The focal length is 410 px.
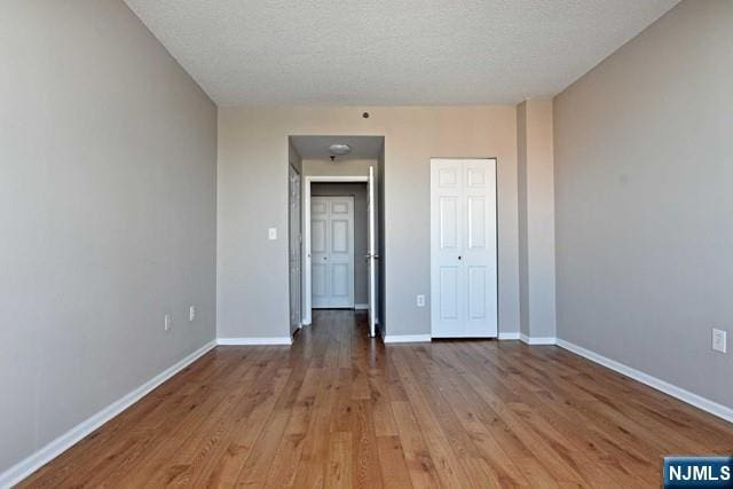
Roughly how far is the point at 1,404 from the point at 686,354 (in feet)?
11.3

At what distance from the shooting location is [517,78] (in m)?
3.60

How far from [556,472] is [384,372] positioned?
160 cm

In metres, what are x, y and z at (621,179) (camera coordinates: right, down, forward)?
(1.92, -0.49, 3.10)

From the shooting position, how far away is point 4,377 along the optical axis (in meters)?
1.57

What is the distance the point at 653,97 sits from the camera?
276cm

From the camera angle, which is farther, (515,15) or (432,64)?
(432,64)

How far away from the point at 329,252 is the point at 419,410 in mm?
4858

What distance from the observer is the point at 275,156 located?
4227 millimetres

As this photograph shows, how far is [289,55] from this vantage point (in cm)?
313

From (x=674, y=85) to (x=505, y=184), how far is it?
72.5 inches

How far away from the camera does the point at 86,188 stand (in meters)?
2.10

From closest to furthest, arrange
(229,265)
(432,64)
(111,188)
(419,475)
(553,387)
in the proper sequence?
(419,475), (111,188), (553,387), (432,64), (229,265)

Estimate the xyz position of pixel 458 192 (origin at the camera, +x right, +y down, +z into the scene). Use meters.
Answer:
(0.98, -0.55, 4.35)

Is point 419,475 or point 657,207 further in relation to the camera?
point 657,207

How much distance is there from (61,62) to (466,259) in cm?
361

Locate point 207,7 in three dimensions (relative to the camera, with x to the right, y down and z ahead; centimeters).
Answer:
(-98, -146, 253)

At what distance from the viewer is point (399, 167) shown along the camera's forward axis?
4281 millimetres

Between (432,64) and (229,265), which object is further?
(229,265)

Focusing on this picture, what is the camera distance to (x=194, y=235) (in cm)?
356

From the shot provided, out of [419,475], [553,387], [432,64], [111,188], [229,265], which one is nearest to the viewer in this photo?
[419,475]

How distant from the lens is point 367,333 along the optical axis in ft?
15.7

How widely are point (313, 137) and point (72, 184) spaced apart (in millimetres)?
2617
